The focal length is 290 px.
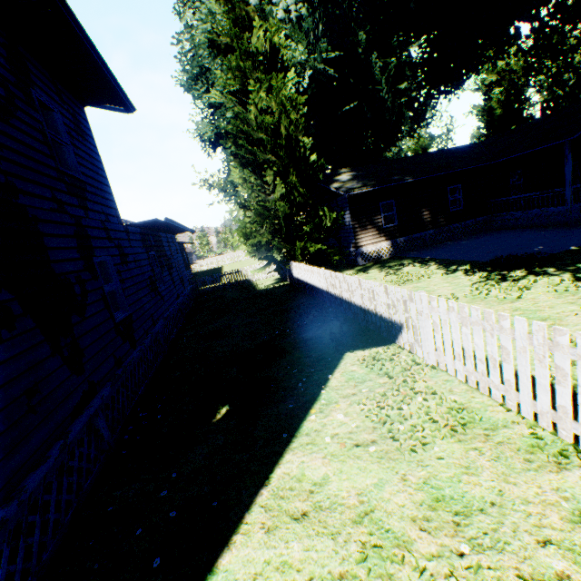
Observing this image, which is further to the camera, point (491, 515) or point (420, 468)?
point (420, 468)

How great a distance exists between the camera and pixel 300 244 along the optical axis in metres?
15.1

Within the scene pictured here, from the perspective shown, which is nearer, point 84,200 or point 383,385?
point 383,385

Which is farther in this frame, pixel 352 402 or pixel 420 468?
pixel 352 402

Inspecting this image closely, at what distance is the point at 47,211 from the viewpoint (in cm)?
530

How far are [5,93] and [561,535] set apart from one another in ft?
31.4

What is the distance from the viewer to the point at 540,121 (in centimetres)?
1925

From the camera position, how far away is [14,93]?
529 centimetres

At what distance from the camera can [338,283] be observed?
9.60m

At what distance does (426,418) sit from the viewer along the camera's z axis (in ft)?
14.4

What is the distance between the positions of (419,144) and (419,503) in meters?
66.5

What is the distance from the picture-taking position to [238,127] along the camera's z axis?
47.6 ft

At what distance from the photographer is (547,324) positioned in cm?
625

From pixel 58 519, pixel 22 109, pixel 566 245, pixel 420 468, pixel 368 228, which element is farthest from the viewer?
pixel 368 228

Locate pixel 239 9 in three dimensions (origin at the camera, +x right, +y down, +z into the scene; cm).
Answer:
(-246, -1350, 1395)

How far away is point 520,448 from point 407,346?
2.92 m

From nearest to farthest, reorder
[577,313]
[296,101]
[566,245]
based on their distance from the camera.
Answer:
[577,313] < [566,245] < [296,101]

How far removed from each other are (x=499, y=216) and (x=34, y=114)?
77.0ft

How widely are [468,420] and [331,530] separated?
2.46m

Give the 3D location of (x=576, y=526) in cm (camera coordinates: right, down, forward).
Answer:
(261, 216, 266)

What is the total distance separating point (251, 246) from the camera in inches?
661

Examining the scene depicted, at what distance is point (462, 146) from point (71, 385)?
29.5 metres

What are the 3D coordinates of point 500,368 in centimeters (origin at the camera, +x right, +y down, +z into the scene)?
(373, 138, 516)
